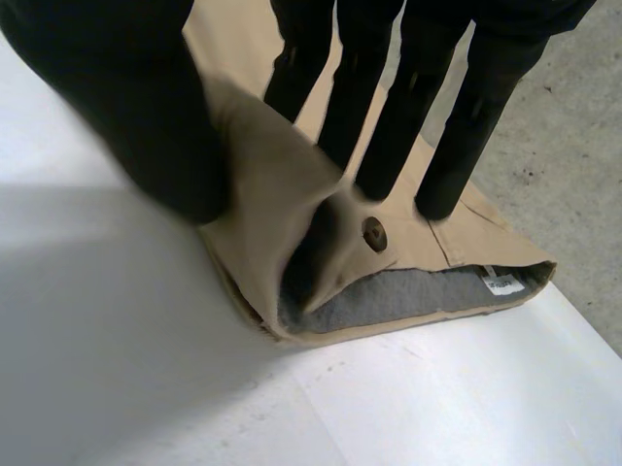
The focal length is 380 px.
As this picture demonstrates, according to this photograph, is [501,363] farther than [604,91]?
No

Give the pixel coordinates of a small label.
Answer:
(504, 283)

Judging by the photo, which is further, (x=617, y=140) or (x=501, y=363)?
(x=617, y=140)

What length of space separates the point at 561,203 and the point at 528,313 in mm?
272

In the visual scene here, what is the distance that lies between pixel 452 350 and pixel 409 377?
4.8cm

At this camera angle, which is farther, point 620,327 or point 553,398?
point 620,327

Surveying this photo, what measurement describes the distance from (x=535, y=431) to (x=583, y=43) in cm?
52.5

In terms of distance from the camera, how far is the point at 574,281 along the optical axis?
531 mm

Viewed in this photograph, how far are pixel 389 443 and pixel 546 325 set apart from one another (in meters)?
0.296

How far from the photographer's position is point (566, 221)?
0.531 metres

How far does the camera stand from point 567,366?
1.023ft

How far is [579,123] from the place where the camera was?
0.512 m

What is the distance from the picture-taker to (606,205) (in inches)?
19.84

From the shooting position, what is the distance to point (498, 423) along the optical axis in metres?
0.180

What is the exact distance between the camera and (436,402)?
0.162 m

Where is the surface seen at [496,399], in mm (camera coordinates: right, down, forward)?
(96, 87, 194)

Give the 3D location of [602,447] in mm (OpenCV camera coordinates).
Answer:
(190, 140, 245)

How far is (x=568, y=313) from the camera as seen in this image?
1.542 ft
